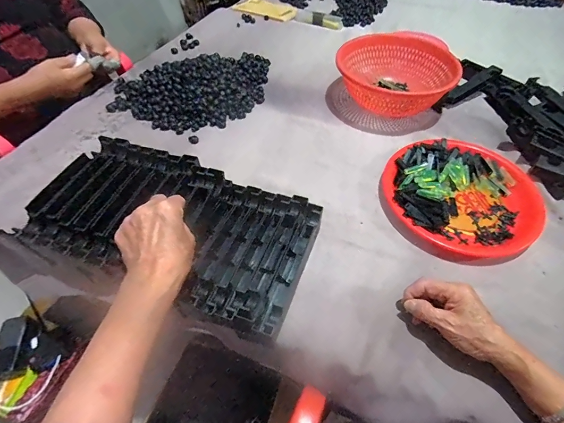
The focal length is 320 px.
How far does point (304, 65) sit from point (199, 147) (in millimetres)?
361

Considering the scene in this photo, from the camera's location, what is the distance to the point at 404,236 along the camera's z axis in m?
0.494

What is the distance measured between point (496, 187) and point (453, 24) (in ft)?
2.972

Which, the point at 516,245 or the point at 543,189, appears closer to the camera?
the point at 516,245

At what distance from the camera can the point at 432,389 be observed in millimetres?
364

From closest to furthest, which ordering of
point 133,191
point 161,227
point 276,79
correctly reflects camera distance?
point 161,227, point 133,191, point 276,79

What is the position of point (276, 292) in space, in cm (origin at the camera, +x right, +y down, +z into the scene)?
(-0.5, 10.5, 42.1)

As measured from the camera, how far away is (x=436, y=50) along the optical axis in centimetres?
68.0

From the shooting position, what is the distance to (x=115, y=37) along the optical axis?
1.731 m

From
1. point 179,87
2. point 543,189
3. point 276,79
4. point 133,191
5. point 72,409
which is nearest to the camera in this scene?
point 72,409

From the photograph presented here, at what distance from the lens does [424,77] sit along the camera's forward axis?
2.427 ft

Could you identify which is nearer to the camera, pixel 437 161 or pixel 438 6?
pixel 437 161

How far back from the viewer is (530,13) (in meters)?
1.123

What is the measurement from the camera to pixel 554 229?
48.7 cm

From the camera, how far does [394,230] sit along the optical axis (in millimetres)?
505

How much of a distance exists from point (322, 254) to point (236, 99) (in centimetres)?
42.4

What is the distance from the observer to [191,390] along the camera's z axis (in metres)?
0.681

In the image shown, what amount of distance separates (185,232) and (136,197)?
14.9cm

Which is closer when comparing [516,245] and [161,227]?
[161,227]

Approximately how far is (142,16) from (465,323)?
202.3cm

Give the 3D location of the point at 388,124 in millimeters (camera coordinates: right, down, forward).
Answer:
(242, -197, 706)

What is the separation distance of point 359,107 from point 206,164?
0.361 m

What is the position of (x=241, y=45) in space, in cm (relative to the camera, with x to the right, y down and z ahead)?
(-11.1, -46.8, 92.8)
